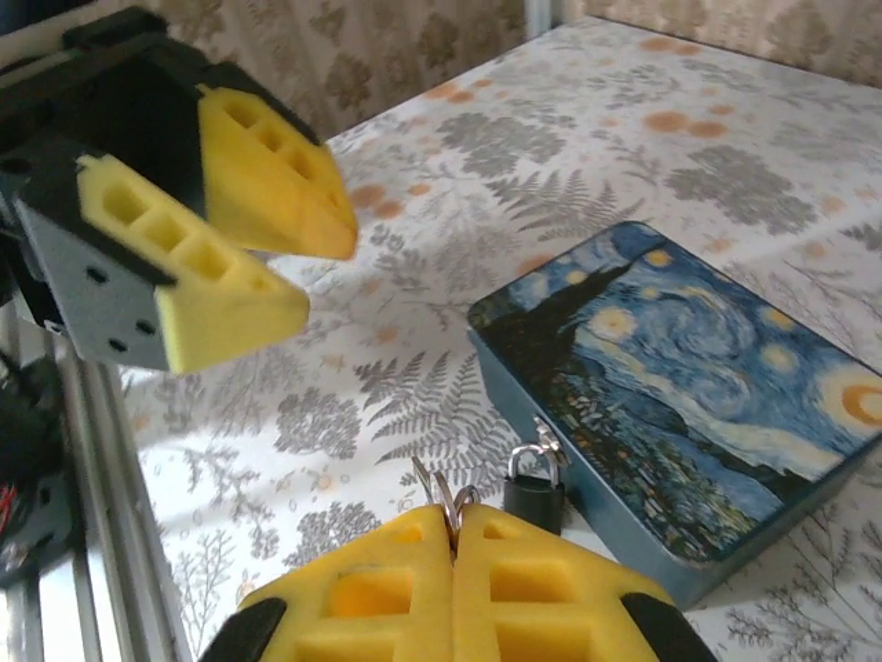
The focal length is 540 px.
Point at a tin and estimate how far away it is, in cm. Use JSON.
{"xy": [689, 373], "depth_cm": 25.1}
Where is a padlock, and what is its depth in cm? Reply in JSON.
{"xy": [531, 494], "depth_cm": 27.5}
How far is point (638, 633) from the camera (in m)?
0.056
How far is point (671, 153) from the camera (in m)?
0.492
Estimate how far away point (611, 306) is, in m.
0.286
